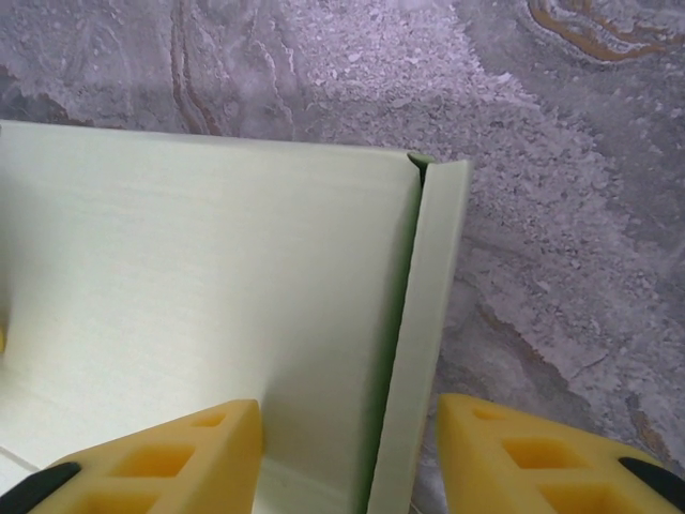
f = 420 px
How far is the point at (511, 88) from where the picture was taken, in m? Roughly 0.115 m from the viewpoint.
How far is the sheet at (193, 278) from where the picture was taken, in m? Roughly 0.101 m from the viewpoint.
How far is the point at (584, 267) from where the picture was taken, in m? Roughly 0.107 m from the viewpoint.
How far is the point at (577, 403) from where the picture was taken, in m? Roughly 0.106 m from the viewpoint.
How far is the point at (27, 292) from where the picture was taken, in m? Roughly 0.130 m from the viewpoint.
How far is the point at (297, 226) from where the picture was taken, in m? Roughly 0.089 m from the viewpoint.
